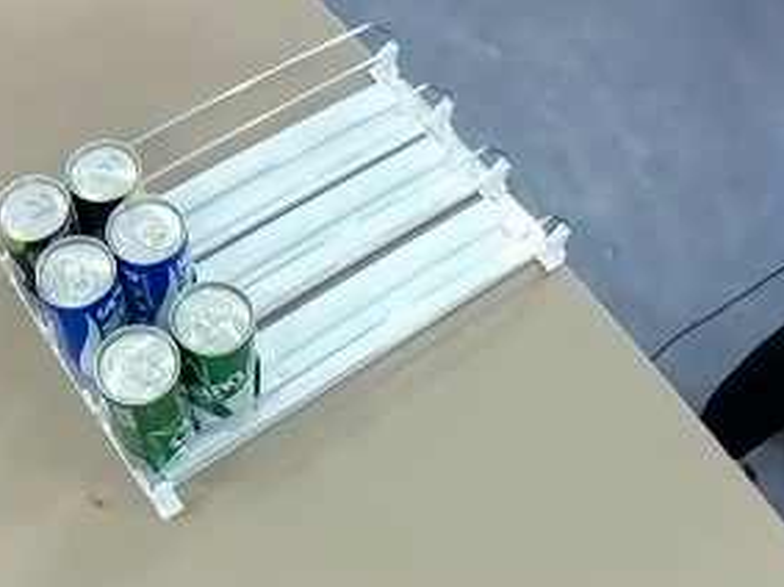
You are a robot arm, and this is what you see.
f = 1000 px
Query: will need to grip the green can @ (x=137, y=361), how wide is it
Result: 0.045 m
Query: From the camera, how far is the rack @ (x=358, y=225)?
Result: Somewhere near 0.789 m.
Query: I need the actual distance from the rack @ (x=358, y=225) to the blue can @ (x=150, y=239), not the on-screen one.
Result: Close to 0.221 m.
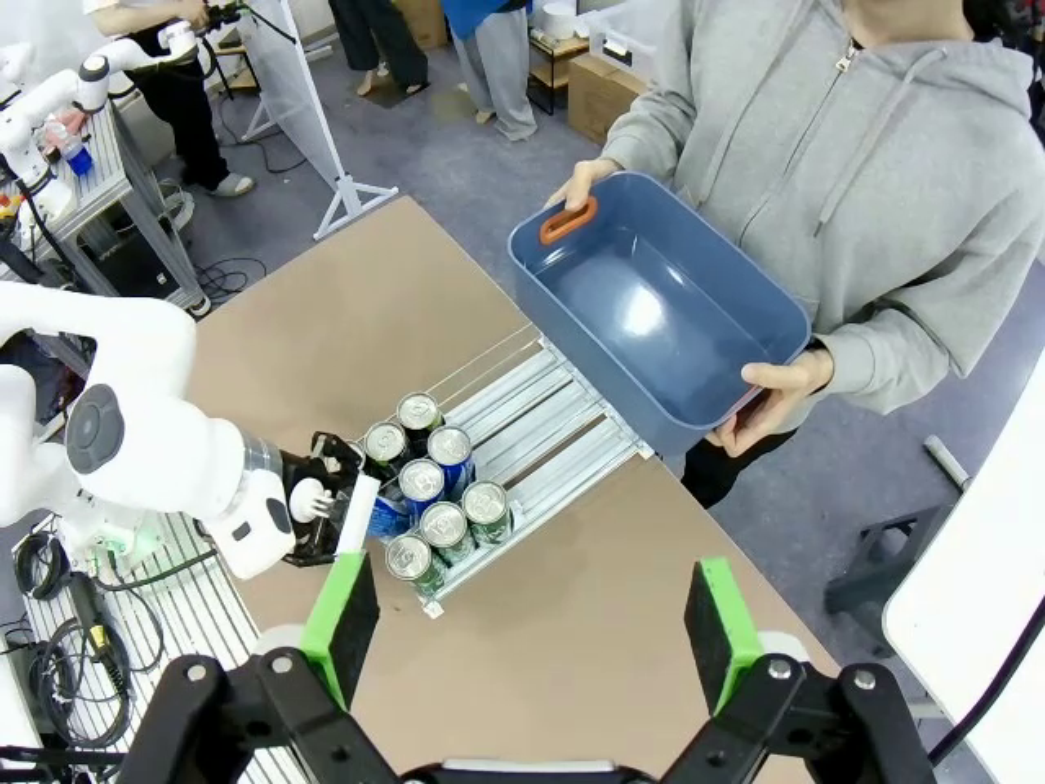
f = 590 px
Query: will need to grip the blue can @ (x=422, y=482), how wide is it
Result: 0.047 m
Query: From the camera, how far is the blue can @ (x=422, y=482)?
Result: Somewhere near 0.659 m.
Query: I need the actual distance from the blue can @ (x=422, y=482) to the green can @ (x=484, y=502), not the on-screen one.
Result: Close to 0.075 m.
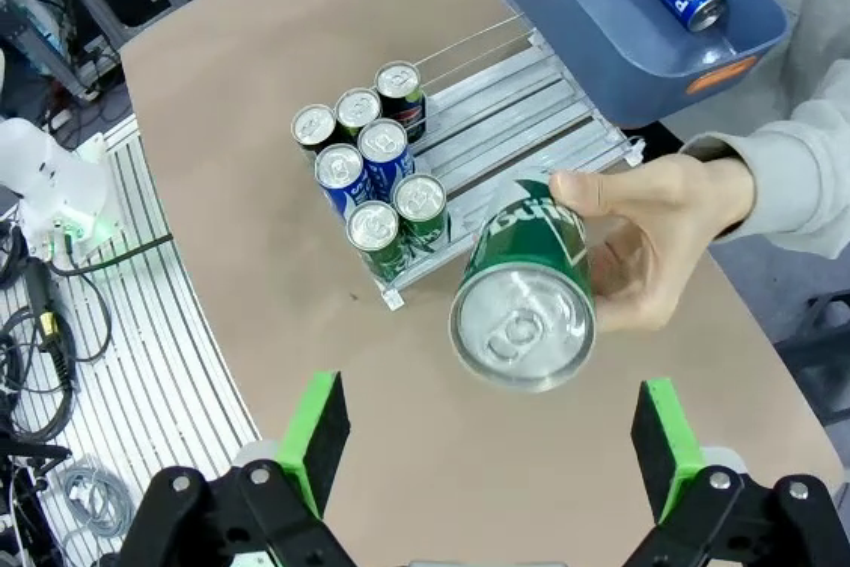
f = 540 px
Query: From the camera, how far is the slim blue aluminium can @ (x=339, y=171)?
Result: Somewhere near 0.537 m.
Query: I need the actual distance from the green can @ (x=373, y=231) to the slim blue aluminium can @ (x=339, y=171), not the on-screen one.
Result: Close to 0.075 m.
